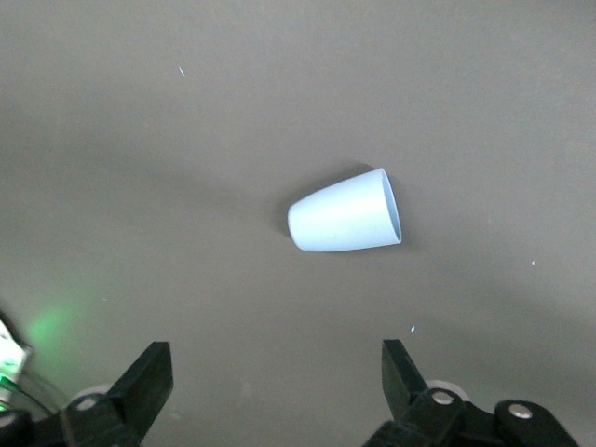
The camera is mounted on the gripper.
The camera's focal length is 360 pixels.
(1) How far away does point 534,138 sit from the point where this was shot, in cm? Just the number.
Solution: 35.4
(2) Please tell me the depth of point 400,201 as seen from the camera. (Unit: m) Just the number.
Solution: 0.400
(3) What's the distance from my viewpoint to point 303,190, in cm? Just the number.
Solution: 41.6
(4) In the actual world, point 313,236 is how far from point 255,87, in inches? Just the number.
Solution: 6.7
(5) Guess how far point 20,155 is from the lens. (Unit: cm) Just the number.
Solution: 46.9
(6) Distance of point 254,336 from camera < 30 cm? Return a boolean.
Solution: false
